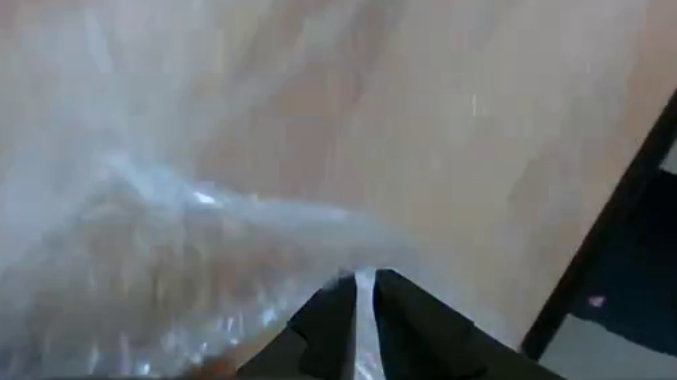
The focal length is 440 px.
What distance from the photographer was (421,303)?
0.083 metres

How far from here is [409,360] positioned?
0.075 metres

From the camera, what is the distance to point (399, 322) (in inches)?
3.18

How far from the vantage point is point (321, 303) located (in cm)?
8.2

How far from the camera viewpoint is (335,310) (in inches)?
3.12

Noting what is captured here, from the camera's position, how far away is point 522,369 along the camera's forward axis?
0.059m

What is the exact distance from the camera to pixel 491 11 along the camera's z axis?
175 mm
